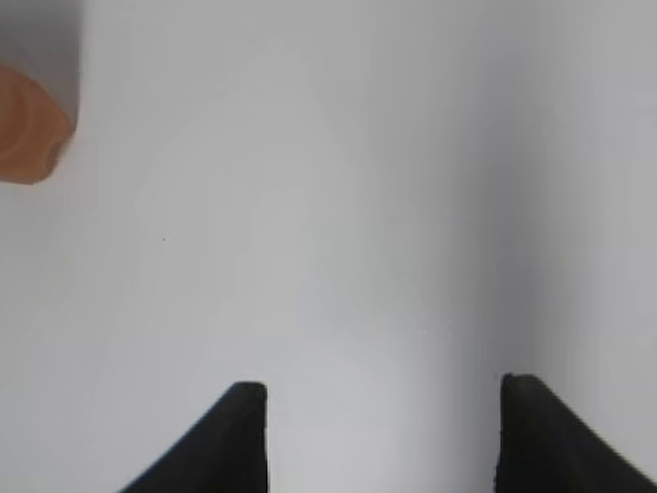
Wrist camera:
| planar gripper move to the bottle at (x=0, y=115) (centimetres; positive means right and down) | (-17, -2) |
| end effector to the bottle at (x=0, y=115) axial (centimetres) | 23 |
